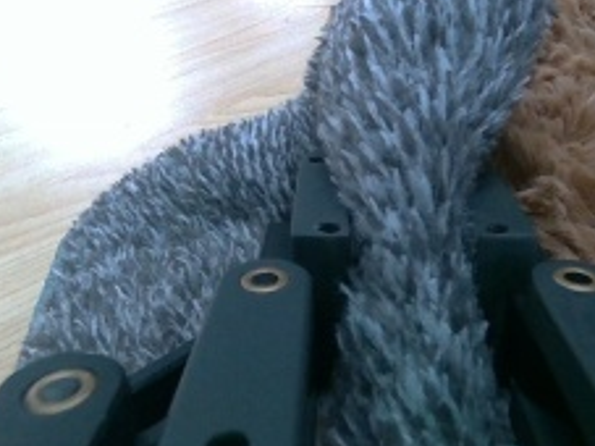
Determine whether the point at <439, 213> is positioned at a distance of less than 6 inches from the camera.
yes

what is distance between the grey fuzzy cloth at <415, 127> and the point at <439, 213>
(in inches)
Estimated: 0.6 inches.

Find the depth of the grey fuzzy cloth at <415, 127>. (in inches)
About 3.5 inches.

